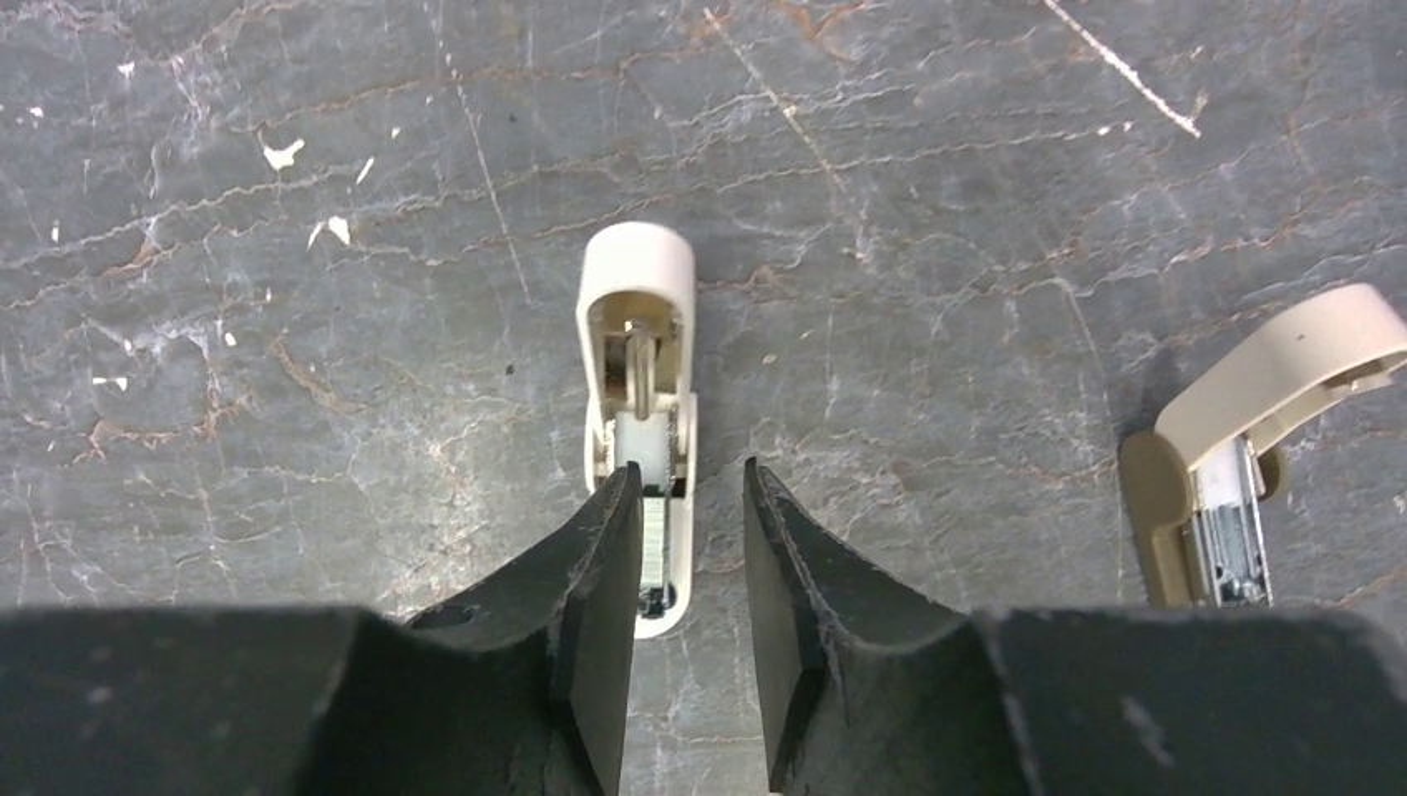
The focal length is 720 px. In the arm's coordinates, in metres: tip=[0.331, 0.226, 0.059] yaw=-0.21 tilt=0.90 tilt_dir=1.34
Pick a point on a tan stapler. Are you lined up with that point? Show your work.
Tan stapler: at (1198, 465)
Spot straight below the gripper: (689, 469)
Offset right in the picture ~ 0.126 m
Offset up in the picture ~ 0.002 m
Picture right, in the arm's axes = (cos(yaw), sin(yaw)) = (cos(-0.21), sin(-0.21)) = (0.978, -0.208)
Picture up, in the arm's axes = (-sin(yaw), cos(yaw)) = (0.208, 0.978)
Move = offset right * picture right + offset up * picture up = 0.126 * (0.978, -0.208) + 0.002 * (0.208, 0.978) = (0.124, -0.024) m
Target = tip + move = (0.331, 0.226) + (0.124, -0.024) = (0.455, 0.202) m
Length of the move = sqrt(0.124**2 + (-0.024)**2) = 0.126 m
Lined up (within 0.02 m)? 0.126 >= 0.02, so no
